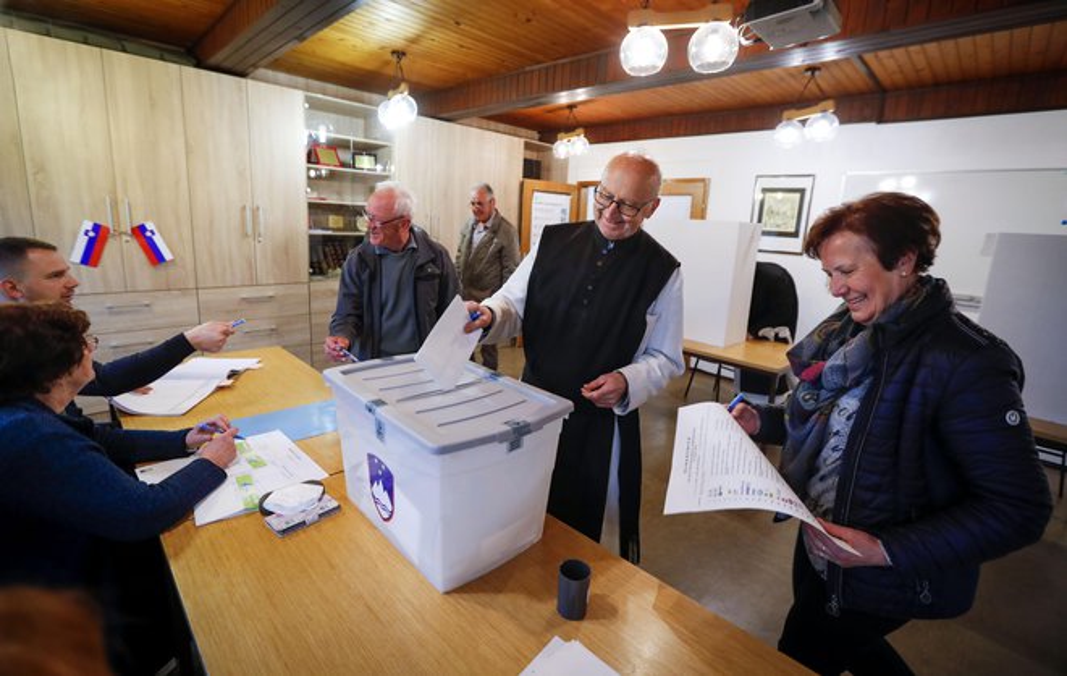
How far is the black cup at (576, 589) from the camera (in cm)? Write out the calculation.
Edges: (575, 558), (571, 621)
Physical span: about 11.1 cm
Span in the image = sqrt((575 - 571)^2 + (621 - 558)^2) = 63 px
Focal length: about 490 px
Distance = focal length * physical span / span in the image = 490 * 11.1 / 63 = 86.3 cm
